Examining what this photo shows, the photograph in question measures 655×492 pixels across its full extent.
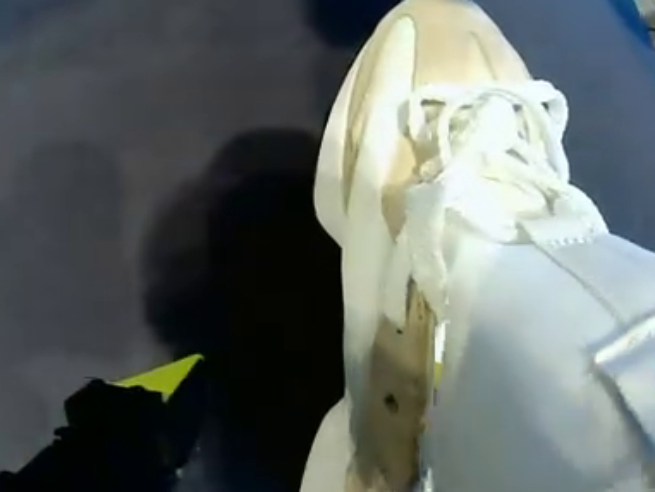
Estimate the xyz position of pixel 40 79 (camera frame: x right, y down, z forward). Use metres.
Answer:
(-0.174, -0.098, 0.152)

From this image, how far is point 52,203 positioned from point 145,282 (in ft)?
0.24

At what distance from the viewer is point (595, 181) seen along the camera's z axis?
0.20 metres

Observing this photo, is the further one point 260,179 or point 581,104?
point 581,104

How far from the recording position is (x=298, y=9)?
0.566ft

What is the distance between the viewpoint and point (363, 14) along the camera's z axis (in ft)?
0.58

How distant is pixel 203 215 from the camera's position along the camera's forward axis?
0.17m

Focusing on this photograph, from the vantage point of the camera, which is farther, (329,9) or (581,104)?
(581,104)

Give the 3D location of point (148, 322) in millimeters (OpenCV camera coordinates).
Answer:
(-89, 40, 165)

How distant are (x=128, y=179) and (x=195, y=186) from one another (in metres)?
0.04

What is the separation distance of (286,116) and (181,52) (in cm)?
7.1

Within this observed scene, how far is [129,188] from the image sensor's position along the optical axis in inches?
6.42

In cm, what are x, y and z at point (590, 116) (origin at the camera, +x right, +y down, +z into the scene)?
(19.1, -8.8, 19.8)

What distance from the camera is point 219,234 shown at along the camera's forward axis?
0.17 meters

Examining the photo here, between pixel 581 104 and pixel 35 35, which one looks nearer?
pixel 35 35

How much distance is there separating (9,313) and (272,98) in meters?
0.20

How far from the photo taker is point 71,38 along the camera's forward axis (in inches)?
6.08

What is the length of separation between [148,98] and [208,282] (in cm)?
10.2

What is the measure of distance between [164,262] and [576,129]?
267 millimetres

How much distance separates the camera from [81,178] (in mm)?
159

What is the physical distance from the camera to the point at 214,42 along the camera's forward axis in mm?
167
